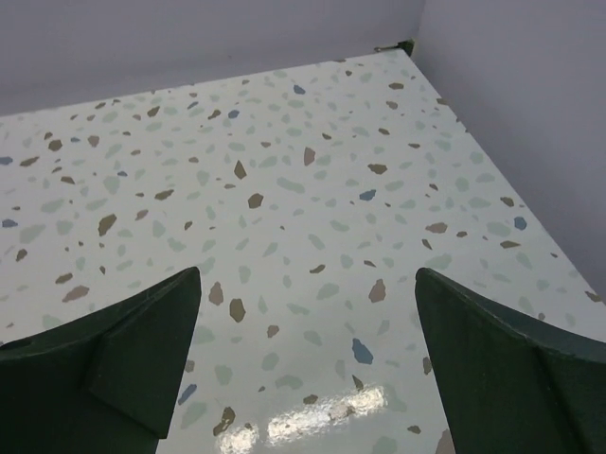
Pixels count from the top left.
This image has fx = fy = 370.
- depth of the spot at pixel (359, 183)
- about 37.8 cm
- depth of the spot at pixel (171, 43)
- about 45.0 cm
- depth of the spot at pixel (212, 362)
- about 27.7 cm
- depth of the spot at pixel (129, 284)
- about 31.2 cm
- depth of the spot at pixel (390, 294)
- about 30.9 cm
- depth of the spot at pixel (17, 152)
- about 40.0 cm
